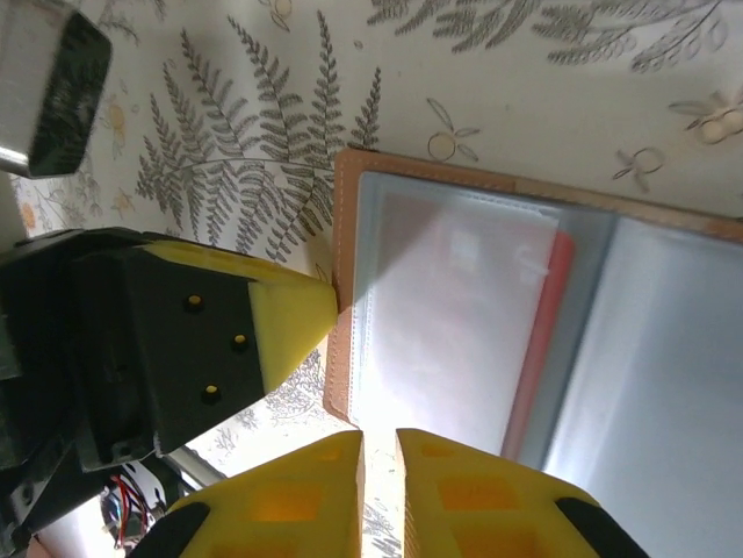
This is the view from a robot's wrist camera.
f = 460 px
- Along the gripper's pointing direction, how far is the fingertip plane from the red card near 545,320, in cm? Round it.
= 3
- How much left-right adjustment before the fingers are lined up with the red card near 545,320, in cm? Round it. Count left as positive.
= -4
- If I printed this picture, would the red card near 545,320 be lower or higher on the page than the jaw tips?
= higher
